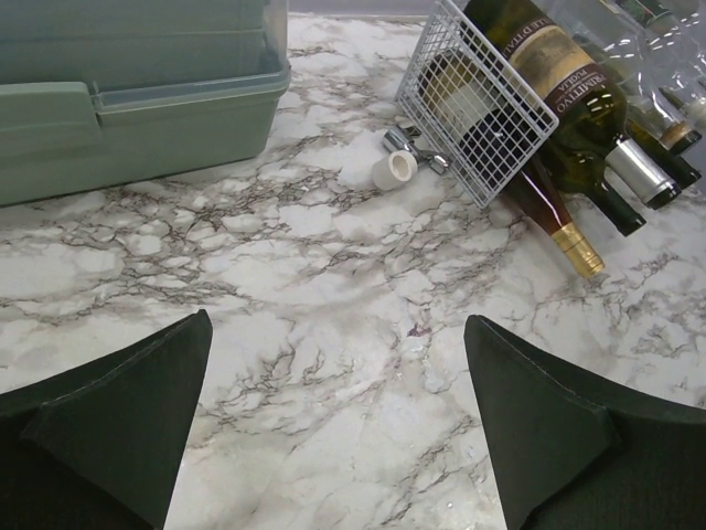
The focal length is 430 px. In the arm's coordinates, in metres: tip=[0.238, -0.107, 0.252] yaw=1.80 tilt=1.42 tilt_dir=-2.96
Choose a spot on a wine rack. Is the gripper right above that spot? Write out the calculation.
Wine rack: pixel (474, 123)
Where the gripper would land: (272, 441)
Offset right in the picture ≈ 0.198 m
Offset up in the picture ≈ 0.352 m
Picture right, in the arm's axes = (cos(yaw), sin(yaw)) = (cos(1.80), sin(1.80)) = (-0.227, 0.974)
Picture up, in the arm's axes = (-sin(yaw), cos(yaw)) = (-0.974, -0.227)
Move = offset right × picture right + offset up × picture up = 0.198 × (-0.227, 0.974) + 0.352 × (-0.974, -0.227) = (-0.388, 0.113) m
Goal = tip + move = (0.238, -0.107) + (-0.388, 0.113) = (-0.150, 0.006) m
Distance to move = √((-0.388)² + 0.113²) = 0.404 m
Lined up (within 0.02 m)? 0.404 ≥ 0.02, so no
